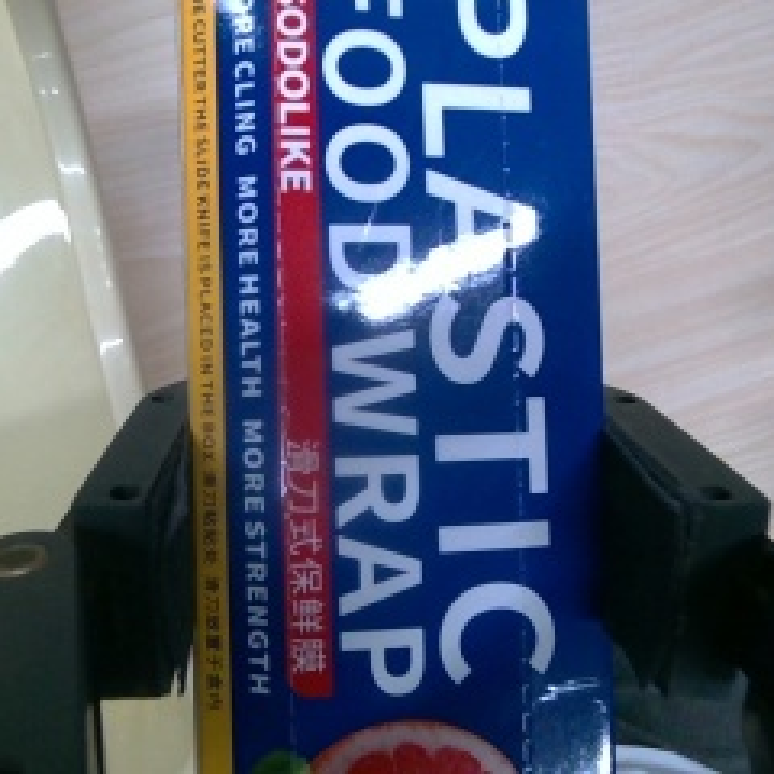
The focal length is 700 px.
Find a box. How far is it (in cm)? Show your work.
Pixel: (388, 195)
Edge pixels: (191, 389), (597, 380)
Size in the image = sqrt((597 - 191)^2 + (389 - 380)^2) = 406 px
Physical size ≈ 5.2 cm
Depth = focal length * physical size / size in the image = 700 * 5.2 / 406 = 9.0 cm
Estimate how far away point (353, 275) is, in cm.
8.7
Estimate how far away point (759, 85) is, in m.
0.391
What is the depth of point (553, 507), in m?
0.087
